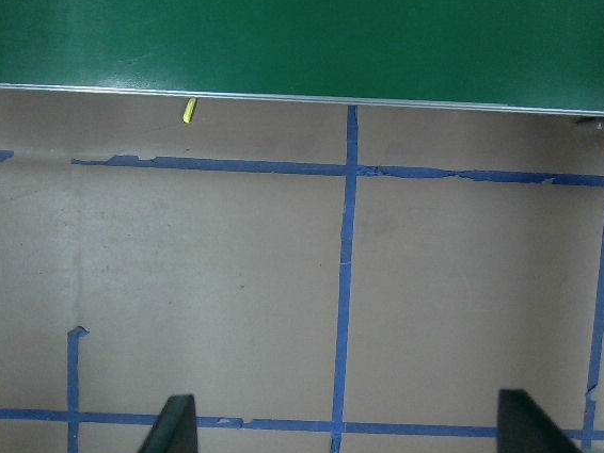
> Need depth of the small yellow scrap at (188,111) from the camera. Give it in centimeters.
43.4 cm.
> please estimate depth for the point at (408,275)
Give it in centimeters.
45.5 cm.
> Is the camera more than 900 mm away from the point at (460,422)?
No.
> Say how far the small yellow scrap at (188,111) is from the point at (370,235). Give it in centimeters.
19.7 cm.
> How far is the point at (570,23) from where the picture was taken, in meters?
0.365 m.
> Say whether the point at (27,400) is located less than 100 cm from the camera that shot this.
Yes.
